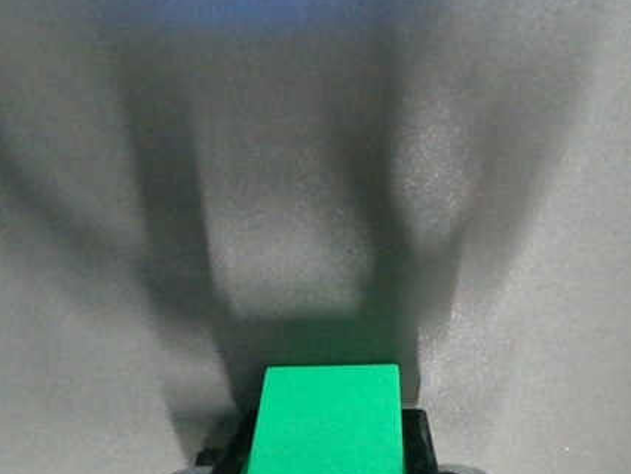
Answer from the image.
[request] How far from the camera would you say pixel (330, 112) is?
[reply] Around 11.3 centimetres.
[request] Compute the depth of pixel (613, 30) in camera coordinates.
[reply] That's 10.0 centimetres.
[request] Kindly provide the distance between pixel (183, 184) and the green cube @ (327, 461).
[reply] approx 6.8 centimetres
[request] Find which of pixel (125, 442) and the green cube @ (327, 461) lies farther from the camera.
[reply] Pixel (125, 442), I'd say.
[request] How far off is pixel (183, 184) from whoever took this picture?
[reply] 12.4 centimetres, roughly.
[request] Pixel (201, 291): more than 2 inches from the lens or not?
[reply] yep
